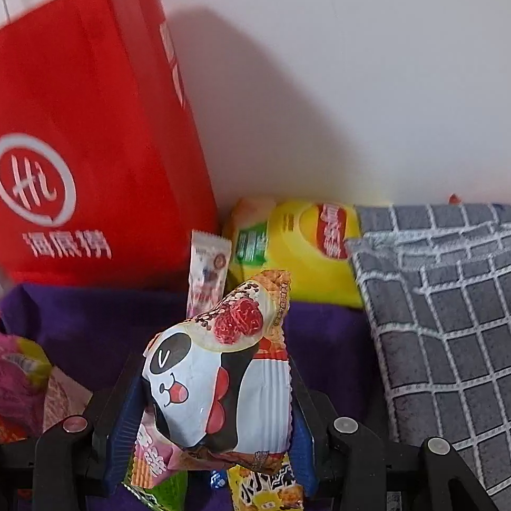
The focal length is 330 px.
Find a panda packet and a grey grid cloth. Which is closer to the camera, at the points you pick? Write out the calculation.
Panda packet: pixel (217, 374), depth ≈ 8.8 cm
Grey grid cloth: pixel (454, 281), depth ≈ 21.8 cm
Compare the depths: 8.8 < 21.8
Closer to the camera: panda packet
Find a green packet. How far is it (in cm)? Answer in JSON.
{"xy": [167, 498], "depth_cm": 16.5}
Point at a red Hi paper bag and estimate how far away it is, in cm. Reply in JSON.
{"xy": [59, 134], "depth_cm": 17.3}
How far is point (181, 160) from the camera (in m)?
0.219
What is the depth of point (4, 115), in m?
0.163
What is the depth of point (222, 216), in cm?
34.6
